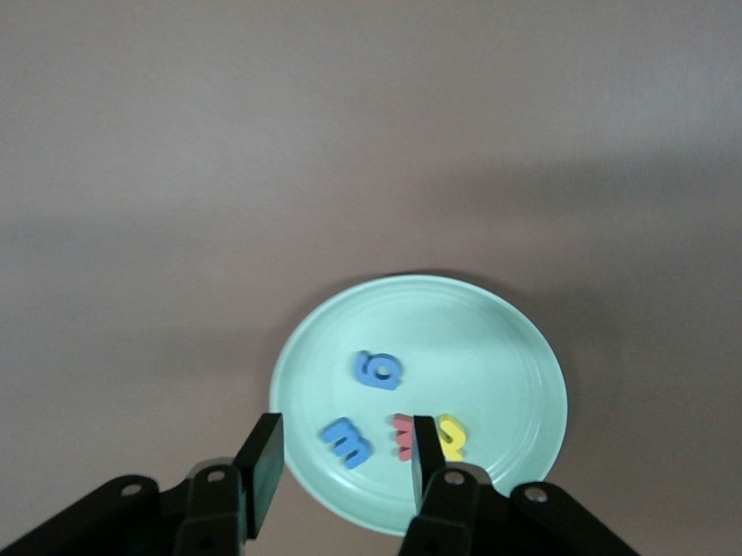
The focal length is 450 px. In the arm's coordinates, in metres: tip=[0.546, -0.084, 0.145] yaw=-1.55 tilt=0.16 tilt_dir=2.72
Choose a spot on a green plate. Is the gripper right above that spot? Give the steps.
Green plate: at (487, 336)
Where the gripper would land: (374, 322)
Error right in the image ≈ 0.078 m
Error up in the image ≈ -0.010 m
Image right, in the arm's axes = (cos(yaw), sin(yaw)) = (cos(-1.55), sin(-1.55)) = (0.021, -1.000)
Image up, in the arm's axes = (-sin(yaw), cos(yaw)) = (1.000, 0.021)
Move = error right × image right + error up × image up = 0.078 × (0.021, -1.000) + (-0.010) × (1.000, 0.021) = (-0.008, -0.078) m
Goal = tip + move = (0.546, -0.084) + (-0.008, -0.078) = (0.538, -0.162) m
Distance to move = √((-0.008)² + (-0.078)²) = 0.078 m
Lined up (within 0.02 m)? 0.078 ≥ 0.02, so no
